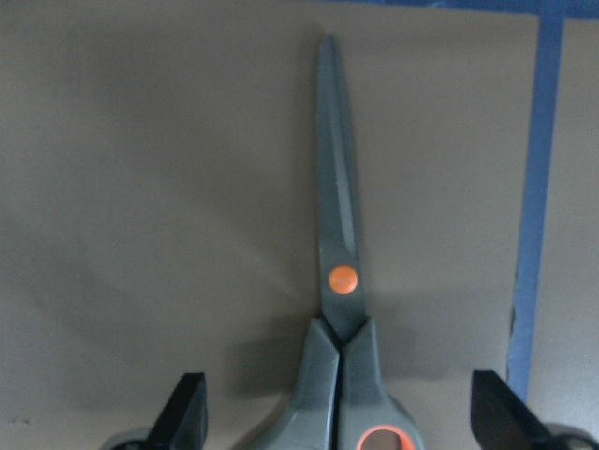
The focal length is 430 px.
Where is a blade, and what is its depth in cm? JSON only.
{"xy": [343, 313], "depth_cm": 15.7}
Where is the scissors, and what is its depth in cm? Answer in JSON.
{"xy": [340, 407], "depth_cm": 15.9}
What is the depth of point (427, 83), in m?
0.153
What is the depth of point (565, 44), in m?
0.158
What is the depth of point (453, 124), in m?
0.156
